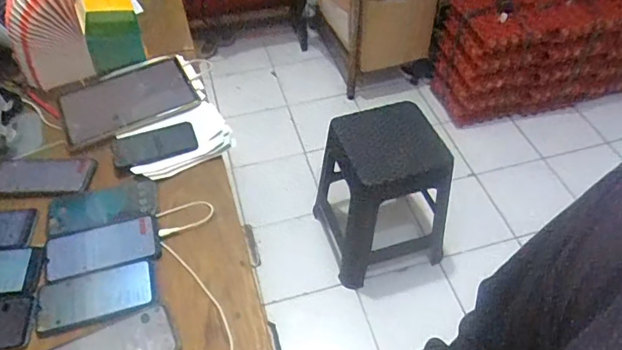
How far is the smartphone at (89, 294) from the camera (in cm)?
67.2
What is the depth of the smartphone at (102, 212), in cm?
77.8
